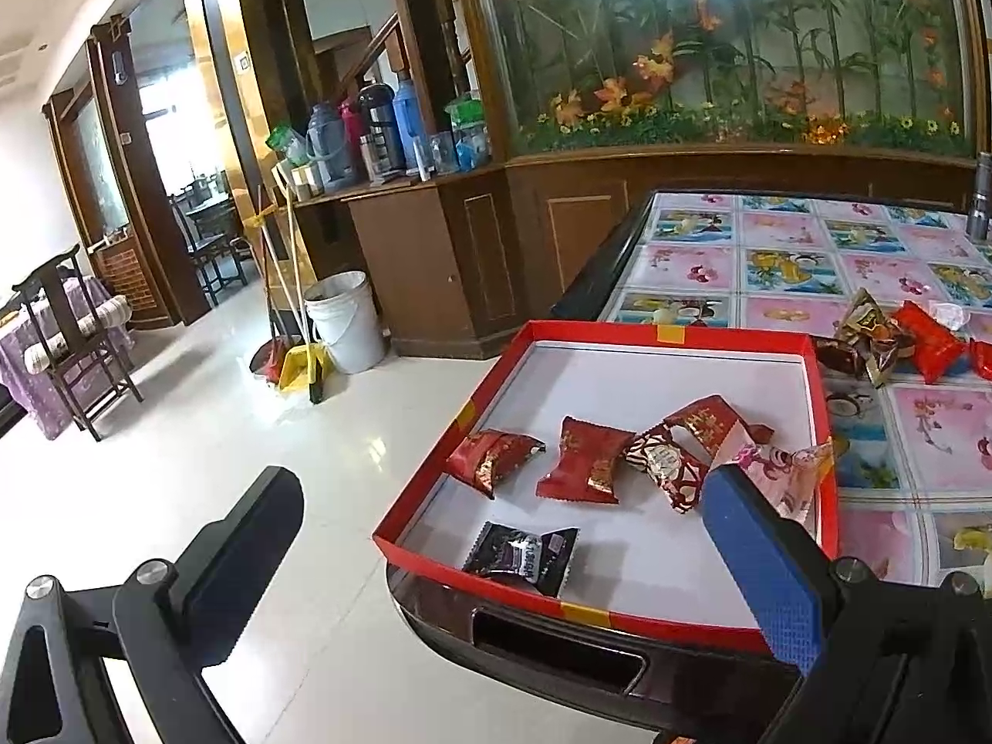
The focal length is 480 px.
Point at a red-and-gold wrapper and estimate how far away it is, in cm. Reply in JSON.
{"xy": [710, 422], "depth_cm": 28.9}
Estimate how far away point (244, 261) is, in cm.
377.8
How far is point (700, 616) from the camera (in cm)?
19.9
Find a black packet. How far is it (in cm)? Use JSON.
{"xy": [519, 553], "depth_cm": 24.5}
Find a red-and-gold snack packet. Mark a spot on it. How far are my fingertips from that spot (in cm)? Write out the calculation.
Where the fingertips would meet: pixel (500, 455), depth ≈ 13.1 cm
Red-and-gold snack packet: pixel (493, 454), depth ≈ 29.9 cm
Forward = object depth - fingertip depth = 29.9 - 13.1 = 16.8 cm
Right of the fingertips ≈ -0.5 cm
Down from the fingertips ≈ 4.5 cm
Total distance = √(forward² + right² + down²) = √(16.8² + (-0.5)² + 4.5²) = 17.4 cm
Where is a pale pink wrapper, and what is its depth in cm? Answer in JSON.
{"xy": [778, 475], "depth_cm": 23.5}
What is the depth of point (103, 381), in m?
2.16
